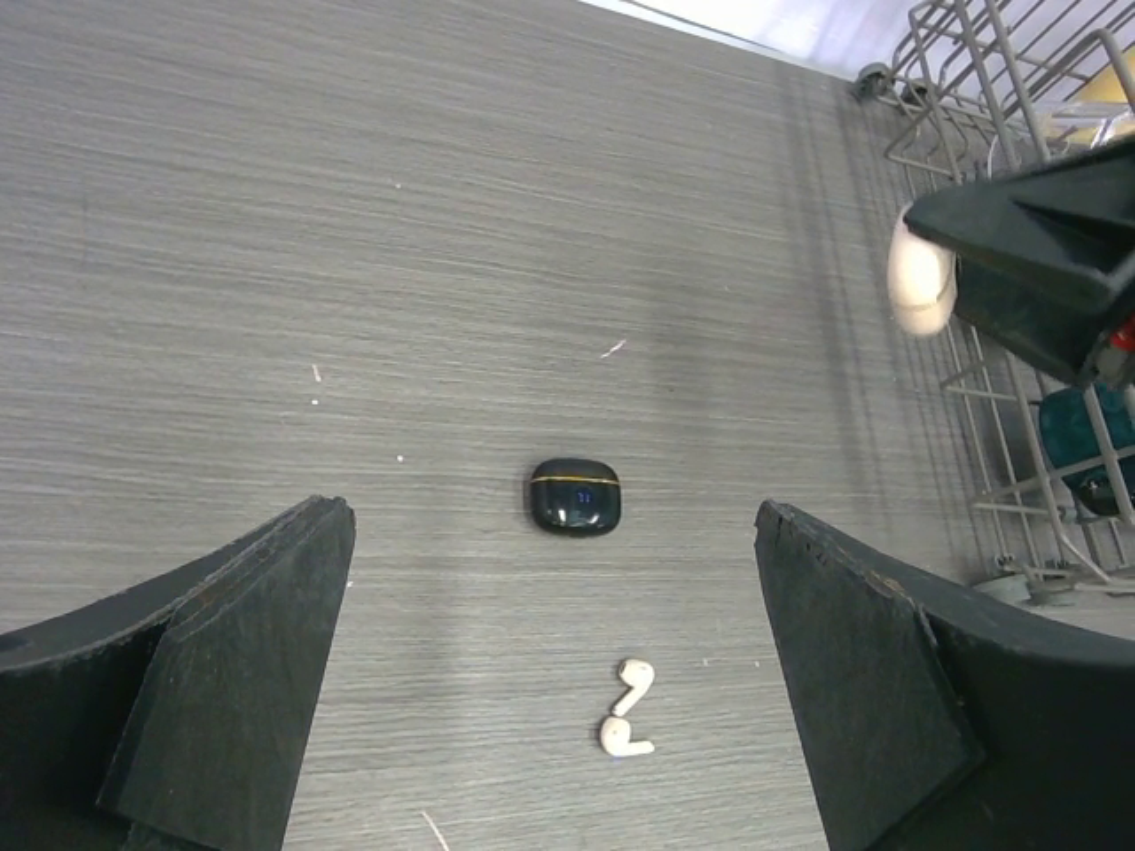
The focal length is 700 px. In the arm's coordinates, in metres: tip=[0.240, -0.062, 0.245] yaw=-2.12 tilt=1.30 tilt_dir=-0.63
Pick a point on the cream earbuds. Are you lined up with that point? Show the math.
Cream earbuds: pixel (625, 708)
Spot straight below the gripper: (414, 641)
Error right in the picture ≈ 0.113 m
Error up in the picture ≈ -0.031 m
Picture right, in the arm's axes = (cos(yaw), sin(yaw)) = (cos(-2.12), sin(-2.12)) = (-0.522, -0.853)
Picture up, in the arm's axes = (-sin(yaw), cos(yaw)) = (0.853, -0.522)
Move = error right × picture right + error up × picture up = 0.113 × (-0.522, -0.853) + (-0.031) × (0.853, -0.522) = (-0.085, -0.080) m
Goal = tip + move = (0.240, -0.062) + (-0.085, -0.080) = (0.155, -0.142) m
Length of the move = √((-0.085)² + (-0.080)²) = 0.117 m
Lined up (within 0.02 m)? 0.117 ≥ 0.02, so no
